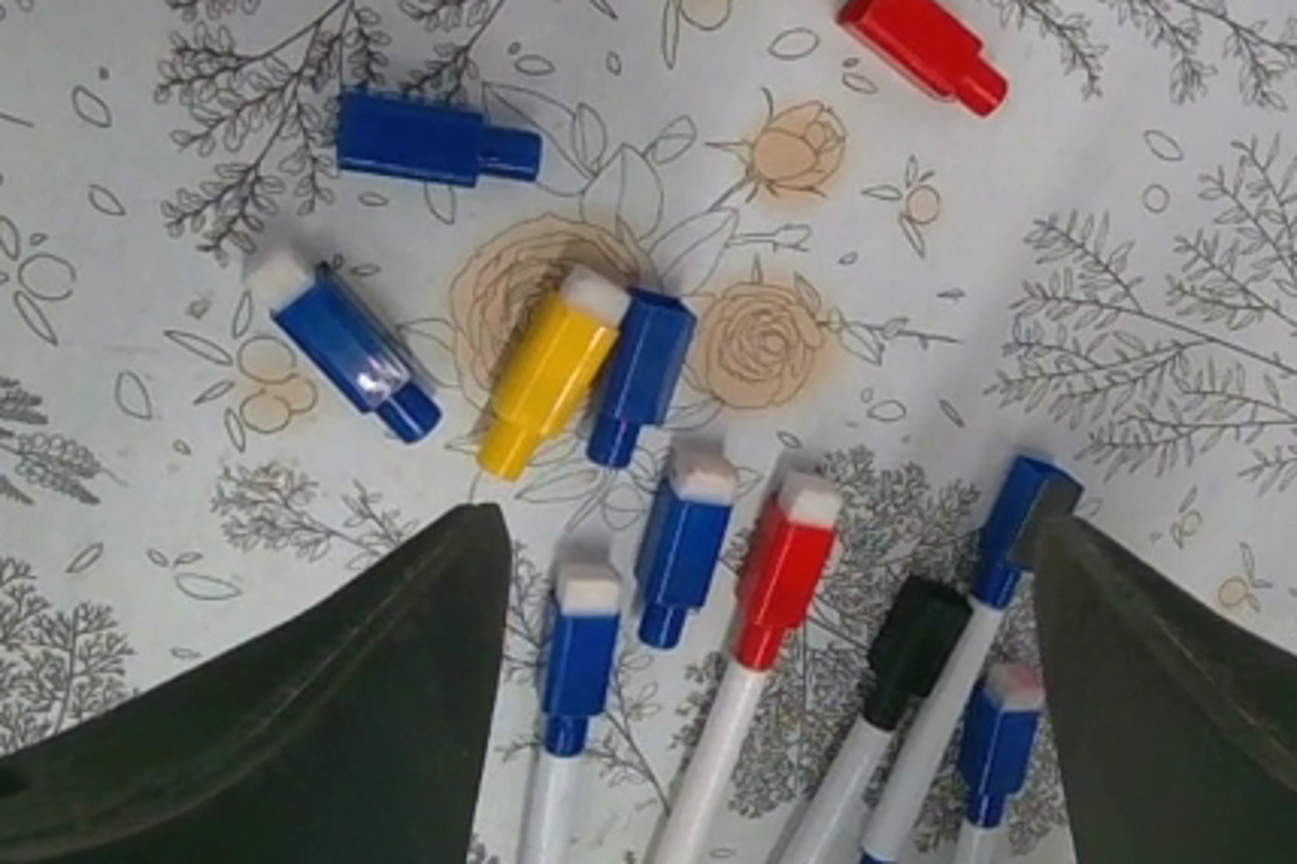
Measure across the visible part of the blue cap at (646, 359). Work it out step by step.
Real span ≈ 3.4 cm
Edge pixels: (611, 465), (668, 295)
Span in pixels = sqrt((668 - 611)^2 + (465 - 295)^2) = 179 px
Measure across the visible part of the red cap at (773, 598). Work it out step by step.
Real span ≈ 4.4 cm
Edge pixels: (750, 669), (814, 476)
Span in pixels = sqrt((814 - 750)^2 + (669 - 476)^2) = 203 px
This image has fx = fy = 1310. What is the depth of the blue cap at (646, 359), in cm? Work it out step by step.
Depth = focal length * real span / span in pixels = 1310 * 3.4 / 179 = 24.9 cm
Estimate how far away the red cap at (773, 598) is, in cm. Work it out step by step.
Depth = focal length * real span / span in pixels = 1310 * 4.4 / 203 = 28.4 cm
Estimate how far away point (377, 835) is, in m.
0.101
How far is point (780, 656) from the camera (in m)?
0.287
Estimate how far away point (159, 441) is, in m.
0.228
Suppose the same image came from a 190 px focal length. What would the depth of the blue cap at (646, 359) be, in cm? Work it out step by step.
Depth = focal length * real span / span in pixels = 190 * 3.4 / 179 = 3.6 cm
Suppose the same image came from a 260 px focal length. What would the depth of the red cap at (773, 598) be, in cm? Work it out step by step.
Depth = focal length * real span / span in pixels = 260 * 4.4 / 203 = 5.6 cm
